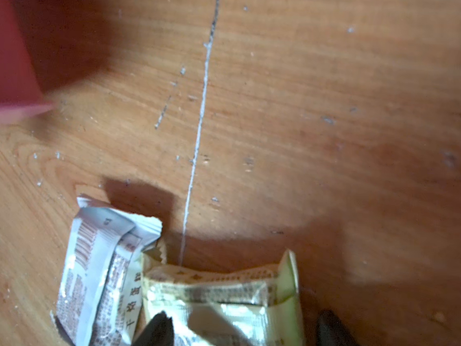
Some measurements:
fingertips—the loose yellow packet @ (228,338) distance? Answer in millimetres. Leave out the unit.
7
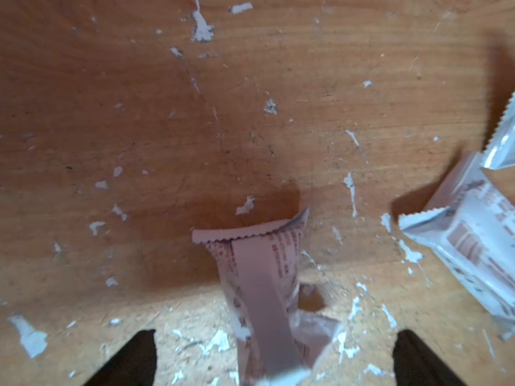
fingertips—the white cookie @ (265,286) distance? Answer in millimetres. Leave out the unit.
20
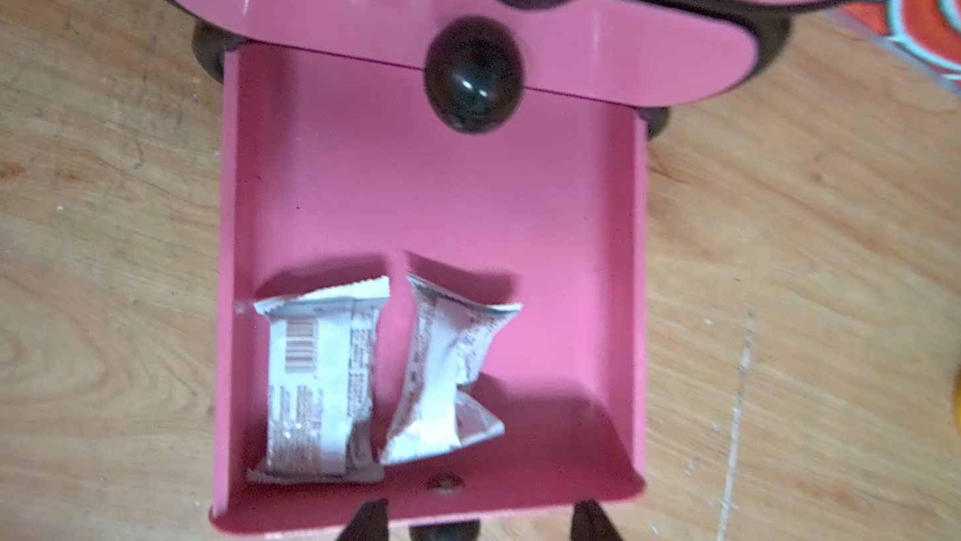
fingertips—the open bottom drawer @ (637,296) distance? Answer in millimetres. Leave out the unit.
136
